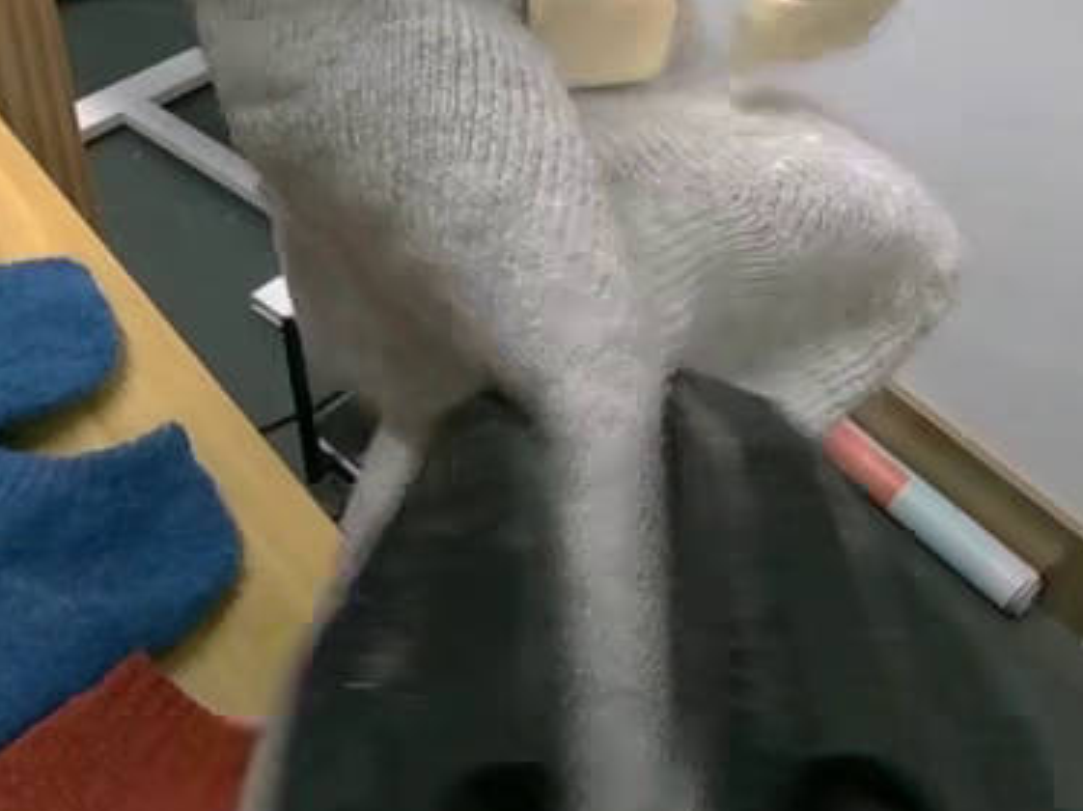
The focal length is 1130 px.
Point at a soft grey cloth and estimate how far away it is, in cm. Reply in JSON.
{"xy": [482, 227], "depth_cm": 9.3}
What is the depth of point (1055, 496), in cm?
101.3
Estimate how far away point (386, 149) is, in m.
0.098
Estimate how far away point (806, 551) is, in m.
0.075
